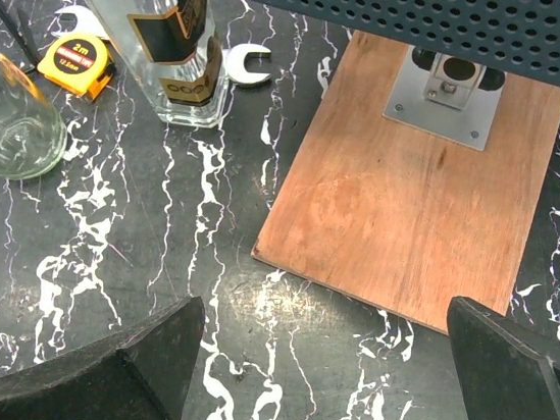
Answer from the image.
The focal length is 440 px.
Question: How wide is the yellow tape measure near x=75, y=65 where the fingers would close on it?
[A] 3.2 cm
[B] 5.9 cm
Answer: [B]

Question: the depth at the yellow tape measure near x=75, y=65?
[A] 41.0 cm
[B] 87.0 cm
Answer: [A]

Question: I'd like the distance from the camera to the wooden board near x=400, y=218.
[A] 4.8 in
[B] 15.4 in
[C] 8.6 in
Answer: [B]

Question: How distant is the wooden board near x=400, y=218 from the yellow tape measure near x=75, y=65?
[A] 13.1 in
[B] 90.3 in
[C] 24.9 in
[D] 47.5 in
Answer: [A]

